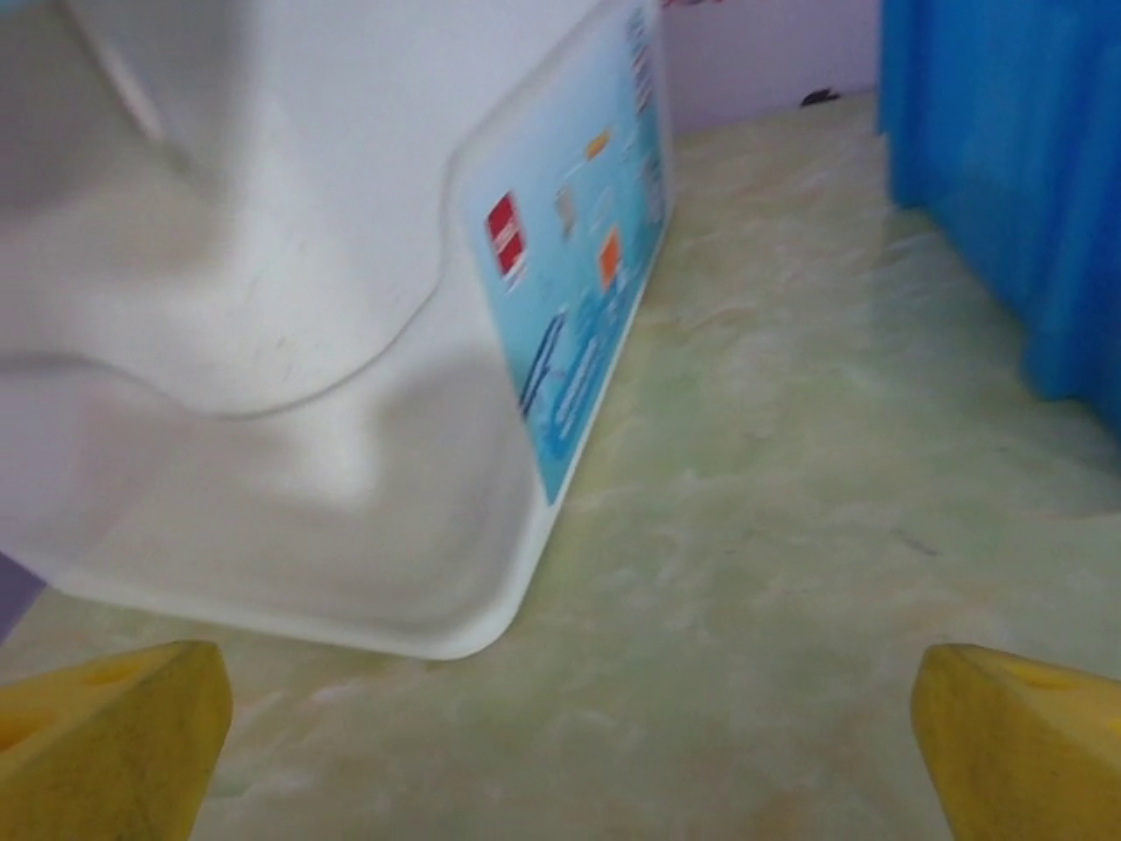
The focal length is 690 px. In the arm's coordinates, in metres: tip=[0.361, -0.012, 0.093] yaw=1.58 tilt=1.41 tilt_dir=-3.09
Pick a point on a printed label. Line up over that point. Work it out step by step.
Printed label: at (578, 335)
Where the gripper would land: below the image
Gap right in the image ≈ -0.006 m
Gap up in the image ≈ 0.131 m
Image right, in the arm's axes = (cos(yaw), sin(yaw)) = (cos(1.58), sin(1.58)) = (-0.009, 1.000)
Image up, in the arm's axes = (-sin(yaw), cos(yaw)) = (-1.000, -0.009)
Move = gap right × image right + gap up × image up = -0.006 × (-0.009, 1.000) + 0.131 × (-1.000, -0.009) = (-0.131, -0.007) m
New position = tip + move = (0.361, -0.012) + (-0.131, -0.007) = (0.230, -0.019) m
Distance to move = √((-0.131)² + (-0.007)²) = 0.131 m
Lined up before the move (within 0.02 m)? 0.131 ≥ 0.02, so no
